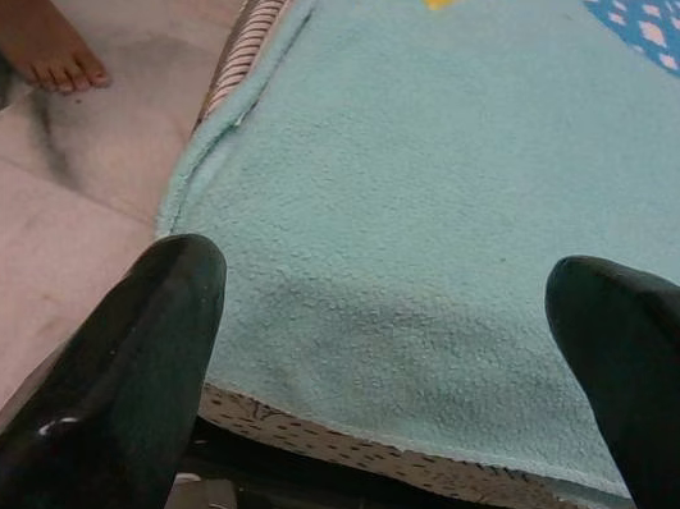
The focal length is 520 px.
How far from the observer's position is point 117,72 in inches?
29.75

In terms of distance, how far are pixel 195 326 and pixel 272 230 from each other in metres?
0.083

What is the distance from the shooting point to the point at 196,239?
3.75 inches

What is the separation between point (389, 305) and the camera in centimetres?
16.5

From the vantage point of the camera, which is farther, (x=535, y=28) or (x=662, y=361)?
(x=535, y=28)

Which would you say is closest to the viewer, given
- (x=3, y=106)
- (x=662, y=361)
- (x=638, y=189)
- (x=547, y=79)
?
(x=662, y=361)

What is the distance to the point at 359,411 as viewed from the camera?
0.557ft

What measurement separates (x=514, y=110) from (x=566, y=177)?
0.117ft

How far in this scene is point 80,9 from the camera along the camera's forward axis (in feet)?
2.588

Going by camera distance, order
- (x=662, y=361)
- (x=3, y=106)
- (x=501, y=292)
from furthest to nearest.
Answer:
(x=3, y=106) → (x=501, y=292) → (x=662, y=361)

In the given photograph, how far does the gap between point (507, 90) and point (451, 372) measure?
12.2 cm

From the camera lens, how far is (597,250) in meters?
0.181

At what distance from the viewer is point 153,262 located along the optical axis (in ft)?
0.272

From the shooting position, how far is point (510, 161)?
0.194 m

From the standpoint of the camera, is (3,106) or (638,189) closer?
(638,189)

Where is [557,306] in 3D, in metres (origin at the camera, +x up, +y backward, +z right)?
(-0.010, -0.099, 0.042)

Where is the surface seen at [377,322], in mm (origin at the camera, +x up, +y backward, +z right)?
(-21, -164, 12)

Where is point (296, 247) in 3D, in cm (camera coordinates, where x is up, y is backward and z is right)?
(0.2, -16.5, -1.4)

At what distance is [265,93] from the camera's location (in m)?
0.193

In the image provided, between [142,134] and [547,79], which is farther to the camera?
[142,134]

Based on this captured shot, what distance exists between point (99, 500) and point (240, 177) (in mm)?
126

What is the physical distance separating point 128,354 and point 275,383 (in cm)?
10.9

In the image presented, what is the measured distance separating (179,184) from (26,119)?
0.650m
